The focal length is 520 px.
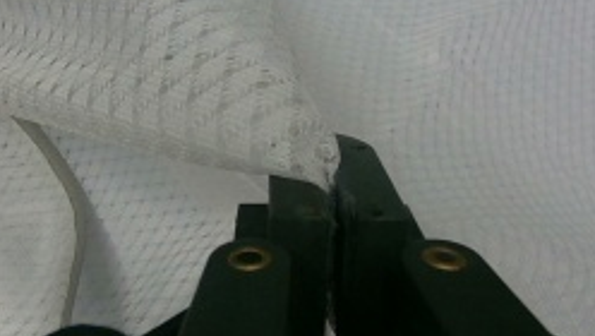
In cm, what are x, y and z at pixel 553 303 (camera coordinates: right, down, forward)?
(10.2, 5.4, 21.6)

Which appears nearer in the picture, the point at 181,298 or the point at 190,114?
the point at 190,114

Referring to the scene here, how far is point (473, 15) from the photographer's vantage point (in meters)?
0.27

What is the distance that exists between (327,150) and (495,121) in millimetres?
160

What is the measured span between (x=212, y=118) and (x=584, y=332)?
0.18 m

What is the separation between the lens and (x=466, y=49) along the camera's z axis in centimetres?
25.8

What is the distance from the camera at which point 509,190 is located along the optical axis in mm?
233

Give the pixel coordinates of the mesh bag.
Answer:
(125,39)

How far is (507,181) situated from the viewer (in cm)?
23.5

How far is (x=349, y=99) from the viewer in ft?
0.80

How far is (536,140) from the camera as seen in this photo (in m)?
0.24

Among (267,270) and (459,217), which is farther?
(459,217)

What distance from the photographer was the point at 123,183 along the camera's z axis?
206mm

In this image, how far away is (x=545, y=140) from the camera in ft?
0.80

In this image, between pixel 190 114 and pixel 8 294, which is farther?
pixel 8 294

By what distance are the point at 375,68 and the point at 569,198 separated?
0.10 metres

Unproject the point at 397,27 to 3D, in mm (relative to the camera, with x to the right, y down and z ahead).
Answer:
(49, -70, 259)

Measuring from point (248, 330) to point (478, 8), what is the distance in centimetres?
24.9
